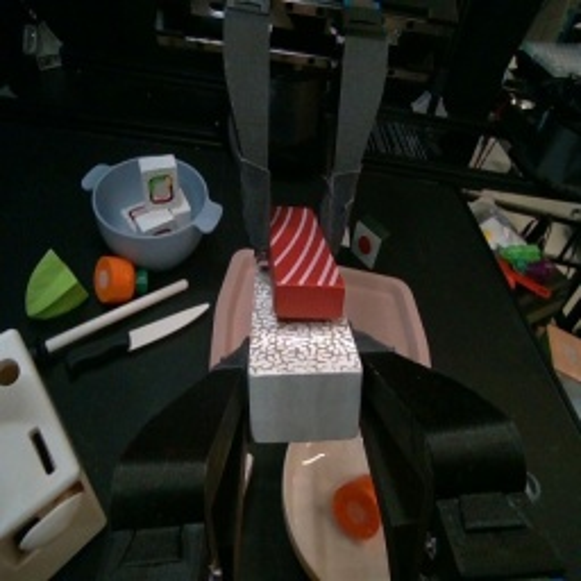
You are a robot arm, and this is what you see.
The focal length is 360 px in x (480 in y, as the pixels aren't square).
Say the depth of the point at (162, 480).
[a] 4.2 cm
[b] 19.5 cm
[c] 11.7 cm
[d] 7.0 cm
[d] 7.0 cm

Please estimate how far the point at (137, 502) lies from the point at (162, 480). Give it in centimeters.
0.6 cm

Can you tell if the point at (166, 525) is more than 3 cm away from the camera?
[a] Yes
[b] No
[a] Yes

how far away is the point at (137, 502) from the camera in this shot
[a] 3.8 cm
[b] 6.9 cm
[b] 6.9 cm

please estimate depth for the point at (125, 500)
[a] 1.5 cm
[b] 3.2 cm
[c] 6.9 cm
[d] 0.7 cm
[c] 6.9 cm

